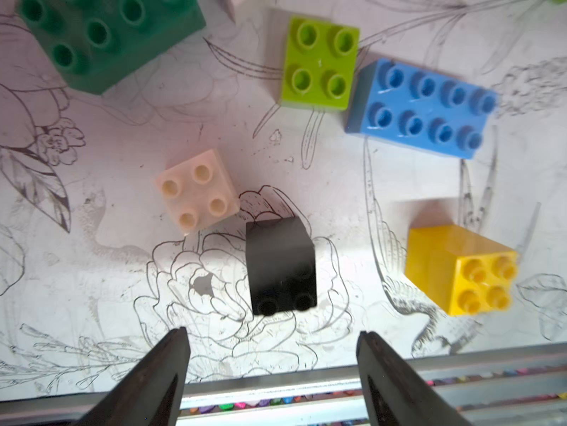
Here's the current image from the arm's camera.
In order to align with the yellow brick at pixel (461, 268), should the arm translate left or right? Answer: right
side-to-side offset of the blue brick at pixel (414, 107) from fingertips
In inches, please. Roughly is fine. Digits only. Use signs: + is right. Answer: 3
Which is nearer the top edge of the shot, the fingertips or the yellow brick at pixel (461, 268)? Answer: the yellow brick at pixel (461, 268)
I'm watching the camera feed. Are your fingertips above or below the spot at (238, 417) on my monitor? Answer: above
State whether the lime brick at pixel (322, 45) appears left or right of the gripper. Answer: right
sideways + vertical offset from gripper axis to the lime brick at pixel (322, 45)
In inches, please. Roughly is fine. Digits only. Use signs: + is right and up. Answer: [1, 4]
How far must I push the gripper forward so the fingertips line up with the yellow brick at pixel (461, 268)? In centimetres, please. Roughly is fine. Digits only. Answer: 3
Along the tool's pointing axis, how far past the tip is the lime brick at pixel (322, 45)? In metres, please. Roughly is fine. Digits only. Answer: 0.06
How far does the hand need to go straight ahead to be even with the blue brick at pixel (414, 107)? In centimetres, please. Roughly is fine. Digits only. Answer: 6
